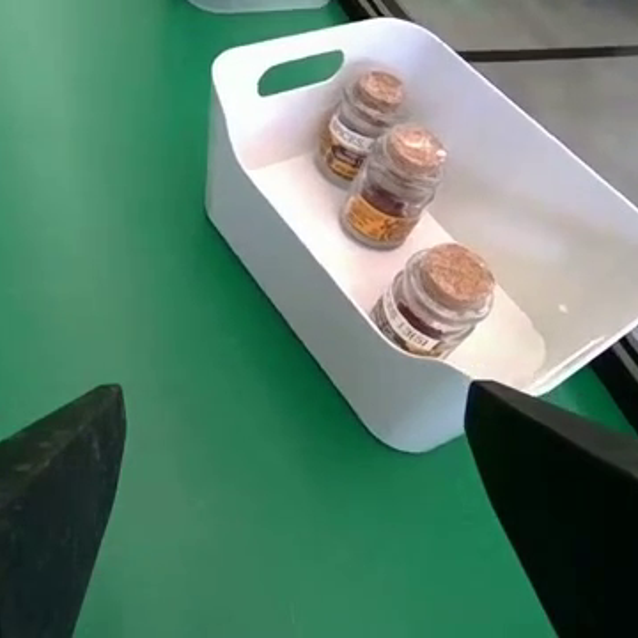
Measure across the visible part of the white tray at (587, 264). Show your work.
True span ≈ 15.1 cm
Edges: (277, 305), (525, 117)
Span in pixels = sqrt((525 - 277)^2 + (305 - 117)^2) = 311 px
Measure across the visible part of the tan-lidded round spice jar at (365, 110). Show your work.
True span ≈ 6.0 cm
Edges: (323, 169), (392, 75)
Span in pixels = sqrt((392 - 323)^2 + (169 - 75)^2) = 117 px
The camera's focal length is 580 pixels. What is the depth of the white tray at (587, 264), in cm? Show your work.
Depth = focal length * true span / span in pixels = 580 * 15.1 / 311 = 28.2 cm
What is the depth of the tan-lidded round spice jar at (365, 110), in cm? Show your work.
Depth = focal length * true span / span in pixels = 580 * 6.0 / 117 = 29.7 cm
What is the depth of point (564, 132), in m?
2.03
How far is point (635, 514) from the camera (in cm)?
6.7
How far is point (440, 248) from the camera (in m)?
0.24
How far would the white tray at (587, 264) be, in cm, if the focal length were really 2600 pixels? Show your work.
Depth = focal length * true span / span in pixels = 2600 * 15.1 / 311 = 126.2 cm
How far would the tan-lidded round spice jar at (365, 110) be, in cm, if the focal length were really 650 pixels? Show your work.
Depth = focal length * true span / span in pixels = 650 * 6.0 / 117 = 33.3 cm
